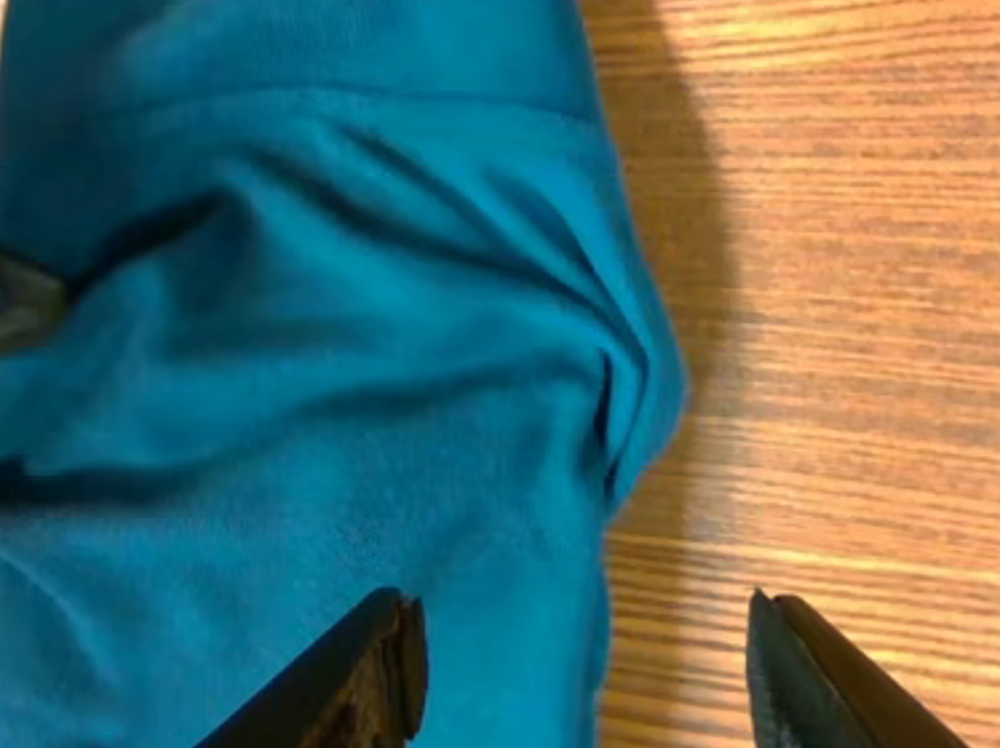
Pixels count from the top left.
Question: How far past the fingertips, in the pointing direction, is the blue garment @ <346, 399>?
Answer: Approximately 125 mm.

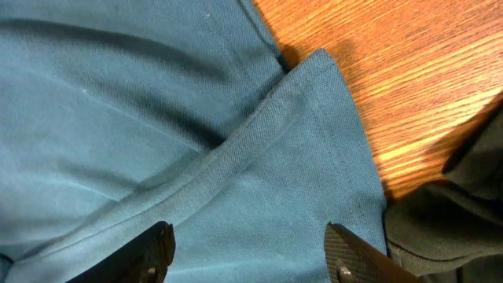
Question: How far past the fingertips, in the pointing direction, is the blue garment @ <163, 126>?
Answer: Approximately 103 mm.

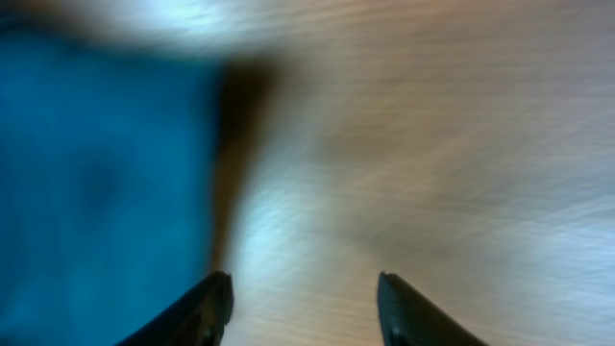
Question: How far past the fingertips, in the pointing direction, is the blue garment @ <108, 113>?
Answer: Approximately 57 mm.

